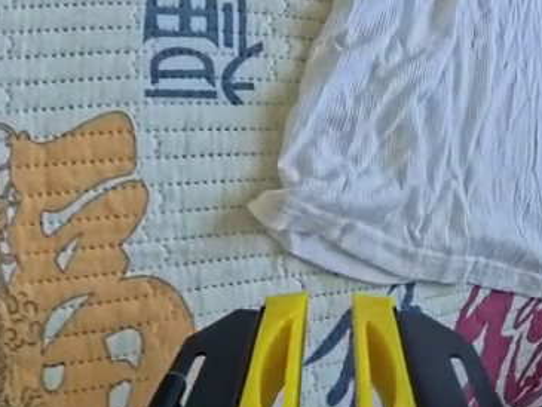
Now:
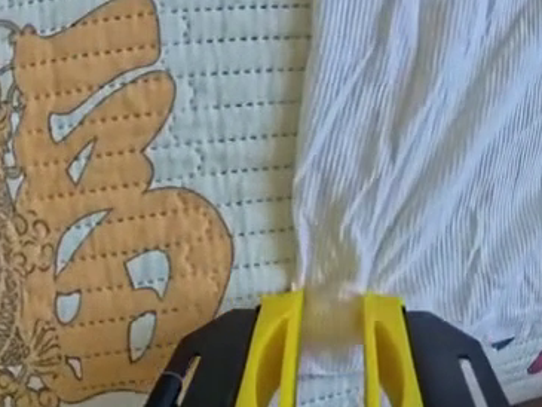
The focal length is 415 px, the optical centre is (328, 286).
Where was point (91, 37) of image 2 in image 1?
[79, 147]
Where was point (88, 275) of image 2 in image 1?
[71, 349]
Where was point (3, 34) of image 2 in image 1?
[1, 136]
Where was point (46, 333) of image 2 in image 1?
[33, 400]
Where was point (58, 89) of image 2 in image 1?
[49, 190]
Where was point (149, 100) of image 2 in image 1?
[126, 204]
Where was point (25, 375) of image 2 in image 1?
out of view
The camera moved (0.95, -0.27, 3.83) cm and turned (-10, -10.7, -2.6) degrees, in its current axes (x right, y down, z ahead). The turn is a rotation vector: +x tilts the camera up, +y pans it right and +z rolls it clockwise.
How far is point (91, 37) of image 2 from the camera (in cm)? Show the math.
Same point in image 1: (79, 147)
Lens distortion: too large to triangulate
Estimated depth: about 11.3 cm
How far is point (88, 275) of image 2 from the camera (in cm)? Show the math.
Same point in image 1: (71, 349)
Lens distortion: too large to triangulate
Estimated depth: about 13.6 cm
